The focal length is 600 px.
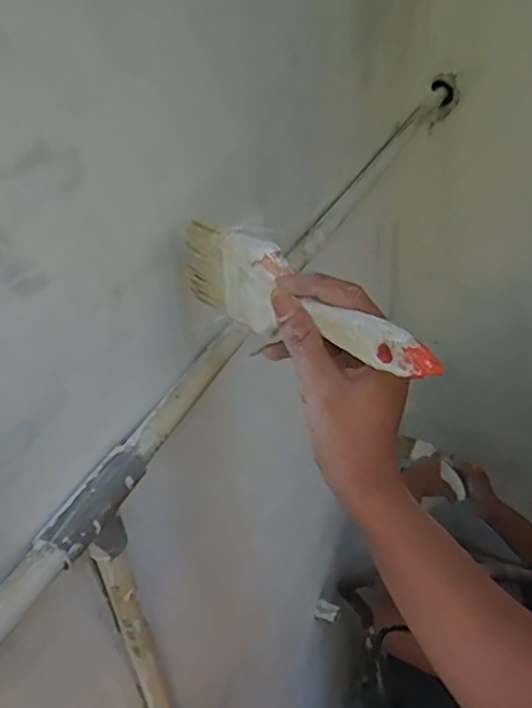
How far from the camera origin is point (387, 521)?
1.136 ft

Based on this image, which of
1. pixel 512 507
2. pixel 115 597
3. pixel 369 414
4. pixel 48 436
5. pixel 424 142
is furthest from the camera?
pixel 512 507

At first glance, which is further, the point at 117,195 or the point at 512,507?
the point at 512,507

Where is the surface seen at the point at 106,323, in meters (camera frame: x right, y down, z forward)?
(-0.105, -0.020, 0.398)

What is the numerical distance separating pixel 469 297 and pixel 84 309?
1026 mm

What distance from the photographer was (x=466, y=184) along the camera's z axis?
1157 millimetres

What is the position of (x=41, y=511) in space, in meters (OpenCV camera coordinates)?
(-0.139, 0.098, 0.372)

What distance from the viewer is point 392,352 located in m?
0.314

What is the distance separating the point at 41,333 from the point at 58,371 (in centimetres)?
2.9

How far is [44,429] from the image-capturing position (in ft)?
1.198

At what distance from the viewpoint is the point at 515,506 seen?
4.275 feet

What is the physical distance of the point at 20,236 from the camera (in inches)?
12.81

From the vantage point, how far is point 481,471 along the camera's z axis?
1.329m

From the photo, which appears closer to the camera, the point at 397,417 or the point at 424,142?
the point at 397,417

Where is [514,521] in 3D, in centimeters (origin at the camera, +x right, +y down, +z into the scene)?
(54.3, 36.6, 130.7)

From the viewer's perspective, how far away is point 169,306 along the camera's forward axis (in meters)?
0.466

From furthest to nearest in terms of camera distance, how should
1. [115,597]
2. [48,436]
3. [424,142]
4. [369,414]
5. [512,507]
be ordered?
1. [512,507]
2. [424,142]
3. [115,597]
4. [48,436]
5. [369,414]

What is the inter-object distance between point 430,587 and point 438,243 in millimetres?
1145

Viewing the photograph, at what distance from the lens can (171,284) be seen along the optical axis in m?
0.464

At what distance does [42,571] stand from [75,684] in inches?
6.40

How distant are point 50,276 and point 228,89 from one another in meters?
0.252

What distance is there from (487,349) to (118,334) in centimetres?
117.1

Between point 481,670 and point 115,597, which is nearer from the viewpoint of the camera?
point 481,670
